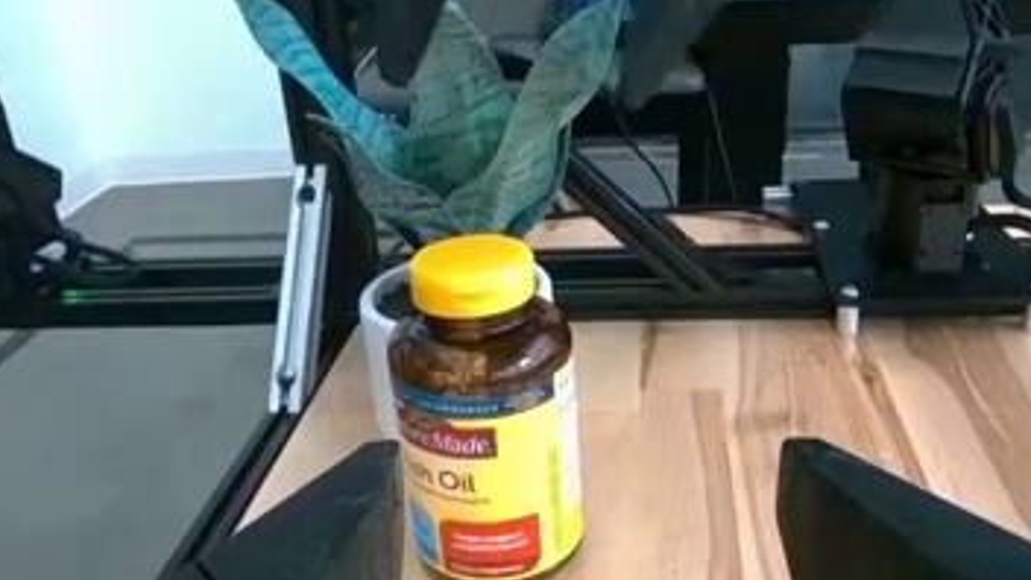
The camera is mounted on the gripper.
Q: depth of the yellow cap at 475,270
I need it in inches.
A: 13.3 inches
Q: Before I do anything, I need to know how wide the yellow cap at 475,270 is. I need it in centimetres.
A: 4.4 centimetres
